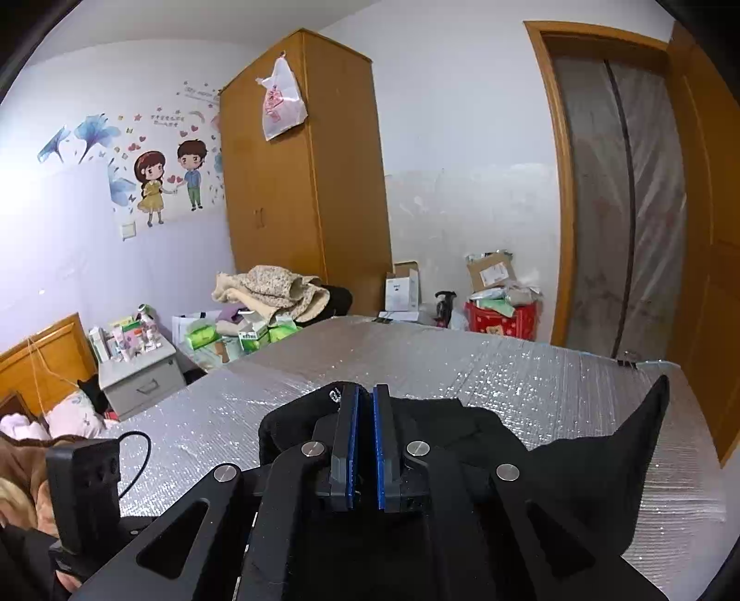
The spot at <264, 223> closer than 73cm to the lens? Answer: No.
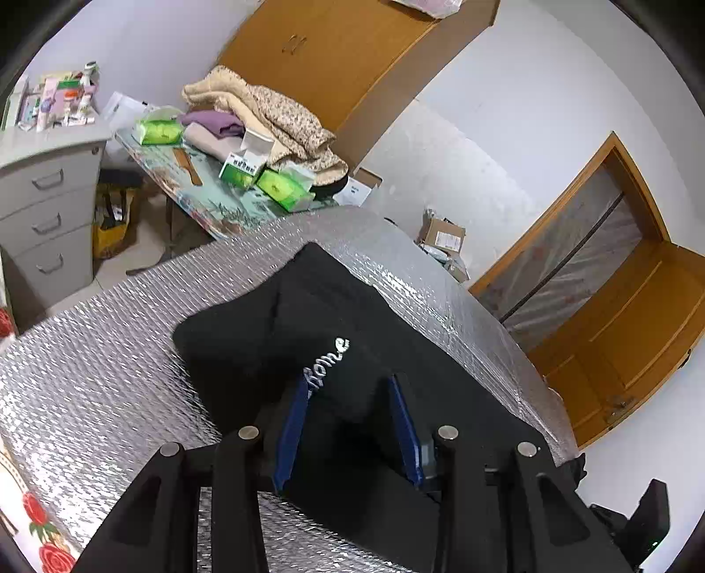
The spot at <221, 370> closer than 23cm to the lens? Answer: Yes.
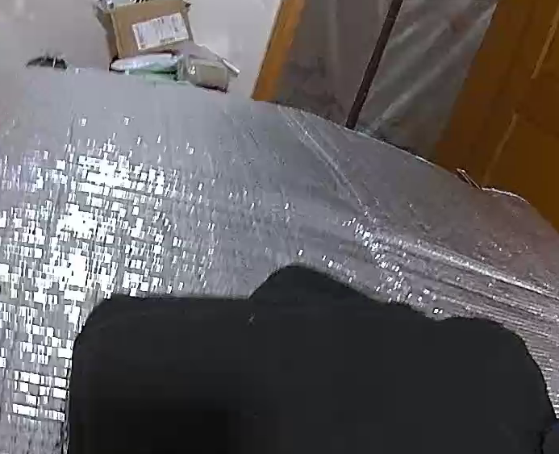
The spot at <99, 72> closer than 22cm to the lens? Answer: No.
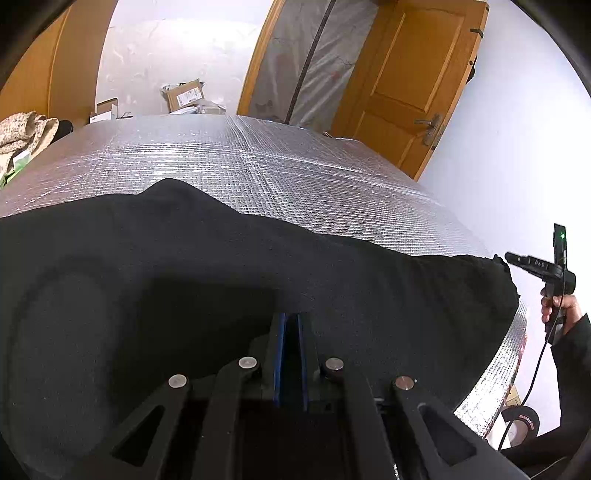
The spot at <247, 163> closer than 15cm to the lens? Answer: No.
